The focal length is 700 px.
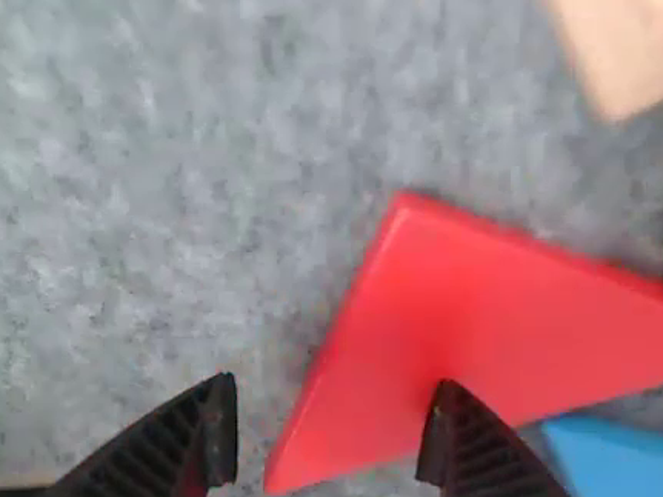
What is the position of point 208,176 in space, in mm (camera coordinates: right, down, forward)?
(-20, -12, 112)

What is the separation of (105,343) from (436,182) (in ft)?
0.219

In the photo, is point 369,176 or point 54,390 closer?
point 369,176

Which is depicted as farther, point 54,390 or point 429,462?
point 54,390

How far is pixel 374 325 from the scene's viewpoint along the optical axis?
11.8 centimetres

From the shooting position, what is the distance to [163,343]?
127mm

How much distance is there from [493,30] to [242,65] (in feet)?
0.117

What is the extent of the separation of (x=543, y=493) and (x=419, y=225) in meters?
0.041

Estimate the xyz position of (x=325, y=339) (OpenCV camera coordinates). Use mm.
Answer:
(-1, 17, 128)

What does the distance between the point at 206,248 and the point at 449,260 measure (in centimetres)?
4.0

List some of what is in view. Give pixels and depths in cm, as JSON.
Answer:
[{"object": "large red triangle", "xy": [477, 336], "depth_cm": 12.0}]

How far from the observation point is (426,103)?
0.107 meters

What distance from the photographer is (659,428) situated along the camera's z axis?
0.138 m

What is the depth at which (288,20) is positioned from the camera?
0.101m

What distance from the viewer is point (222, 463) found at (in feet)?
0.359

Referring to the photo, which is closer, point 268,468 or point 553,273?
point 553,273

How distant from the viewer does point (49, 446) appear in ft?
0.456

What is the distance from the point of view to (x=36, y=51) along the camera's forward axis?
10.2 centimetres
